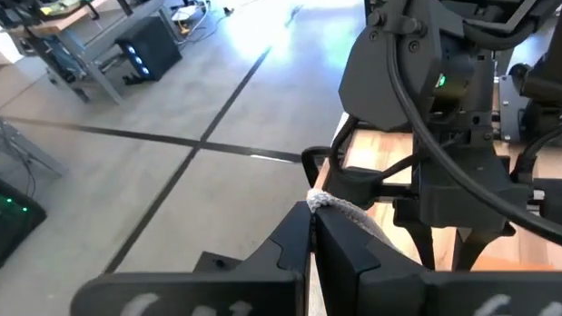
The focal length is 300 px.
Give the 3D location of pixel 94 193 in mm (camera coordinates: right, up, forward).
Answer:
(-1407, -272, 2208)

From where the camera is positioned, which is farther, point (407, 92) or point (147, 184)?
point (147, 184)

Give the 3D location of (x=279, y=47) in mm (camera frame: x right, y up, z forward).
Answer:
(-19, 1098, 2943)

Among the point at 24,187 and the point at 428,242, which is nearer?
the point at 428,242

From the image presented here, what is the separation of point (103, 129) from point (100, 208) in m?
1.056

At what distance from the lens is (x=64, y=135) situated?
2.930 meters

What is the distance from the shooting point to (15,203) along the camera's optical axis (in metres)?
2.022

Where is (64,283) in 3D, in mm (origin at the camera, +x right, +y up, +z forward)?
(-1288, -750, 1727)

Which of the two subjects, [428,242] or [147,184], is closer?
[428,242]

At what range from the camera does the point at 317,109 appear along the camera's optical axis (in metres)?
2.155

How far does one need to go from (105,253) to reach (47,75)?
149.53 inches

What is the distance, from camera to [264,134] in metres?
2.124

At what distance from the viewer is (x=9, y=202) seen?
1.993m

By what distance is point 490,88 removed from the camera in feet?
0.707

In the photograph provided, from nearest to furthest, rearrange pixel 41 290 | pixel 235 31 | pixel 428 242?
pixel 428 242 → pixel 41 290 → pixel 235 31

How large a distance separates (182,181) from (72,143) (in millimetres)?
1521

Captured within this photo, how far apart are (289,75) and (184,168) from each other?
117.8cm

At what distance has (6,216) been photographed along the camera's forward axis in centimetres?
198.2

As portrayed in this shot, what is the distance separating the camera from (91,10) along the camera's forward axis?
2614 millimetres

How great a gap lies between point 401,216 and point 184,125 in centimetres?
244.0

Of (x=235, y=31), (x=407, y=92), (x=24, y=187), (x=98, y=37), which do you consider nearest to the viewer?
(x=407, y=92)

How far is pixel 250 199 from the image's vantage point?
1769mm

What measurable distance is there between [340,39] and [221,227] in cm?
202.5
